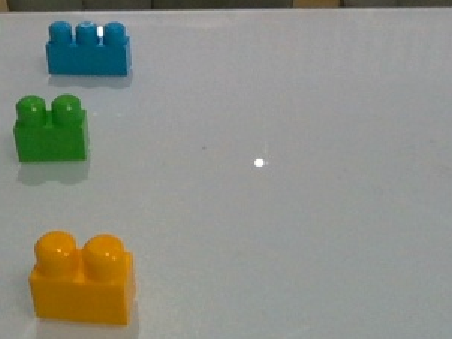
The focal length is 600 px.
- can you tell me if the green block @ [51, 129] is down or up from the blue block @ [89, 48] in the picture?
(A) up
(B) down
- B
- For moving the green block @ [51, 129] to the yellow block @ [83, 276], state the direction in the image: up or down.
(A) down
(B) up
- A
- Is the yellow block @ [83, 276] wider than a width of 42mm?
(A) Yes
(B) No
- A
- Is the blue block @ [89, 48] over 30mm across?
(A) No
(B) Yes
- B
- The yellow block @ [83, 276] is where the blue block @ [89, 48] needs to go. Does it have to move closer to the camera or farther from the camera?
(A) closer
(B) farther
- A
